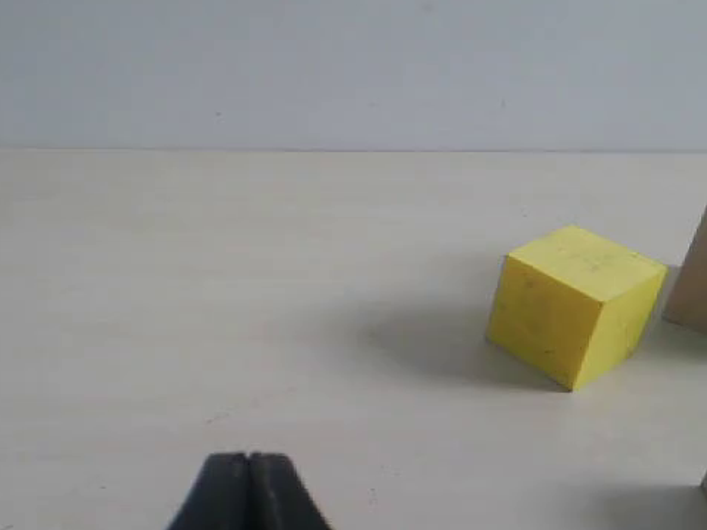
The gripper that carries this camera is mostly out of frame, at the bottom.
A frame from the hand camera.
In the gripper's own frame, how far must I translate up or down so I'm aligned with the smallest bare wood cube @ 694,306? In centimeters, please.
Down: 7.8 centimeters

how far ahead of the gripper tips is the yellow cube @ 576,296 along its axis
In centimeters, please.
Approximately 25.3 centimeters

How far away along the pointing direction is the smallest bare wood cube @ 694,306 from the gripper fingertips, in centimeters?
Approximately 31.3 centimeters

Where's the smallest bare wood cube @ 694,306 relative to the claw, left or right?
Right

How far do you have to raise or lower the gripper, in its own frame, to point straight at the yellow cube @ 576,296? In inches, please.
Down: 2.0 inches

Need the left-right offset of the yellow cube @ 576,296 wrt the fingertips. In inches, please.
Right: 6.6 inches

